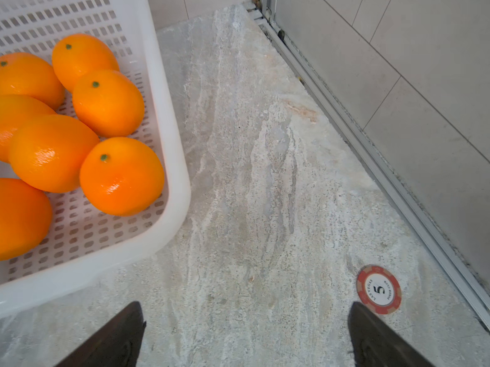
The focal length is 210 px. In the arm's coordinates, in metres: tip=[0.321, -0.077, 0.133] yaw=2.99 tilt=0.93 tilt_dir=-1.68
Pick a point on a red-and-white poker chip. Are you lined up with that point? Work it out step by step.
Red-and-white poker chip: at (378, 290)
Going straight down, the gripper lands at: (250, 308)
Offset right in the picture ≈ 0.125 m
Offset up in the picture ≈ 0.016 m
Picture right, in the arm's axes = (cos(yaw), sin(yaw)) = (cos(2.99), sin(2.99)) = (-0.989, 0.151)
Picture up, in the arm's axes = (-sin(yaw), cos(yaw)) = (-0.151, -0.989)
Move = offset right × picture right + offset up × picture up = 0.125 × (-0.989, 0.151) + 0.016 × (-0.151, -0.989) = (-0.126, 0.003) m
Goal = tip + move = (0.321, -0.077) + (-0.126, 0.003) = (0.195, -0.074) m
Distance to move = √((-0.126)² + 0.003²) = 0.126 m
Lined up (within 0.02 m)? 0.126 ≥ 0.02, so no
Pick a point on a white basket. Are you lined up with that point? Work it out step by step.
White basket: at (176, 156)
Going straight down, the gripper lands at: (250, 308)
Offset right in the picture ≈ -0.047 m
Offset up in the picture ≈ 0.087 m
Picture right, in the arm's axes = (cos(yaw), sin(yaw)) = (cos(2.99), sin(2.99)) = (-0.989, 0.151)
Picture up, in the arm's axes = (-sin(yaw), cos(yaw)) = (-0.151, -0.989)
Move = offset right × picture right + offset up × picture up = -0.047 × (-0.989, 0.151) + 0.087 × (-0.151, -0.989) = (0.033, -0.093) m
Goal = tip + move = (0.321, -0.077) + (0.033, -0.093) = (0.354, -0.170) m
Distance to move = √(0.033² + (-0.093)²) = 0.099 m
Lined up (within 0.02 m)? 0.099 ≥ 0.02, so no
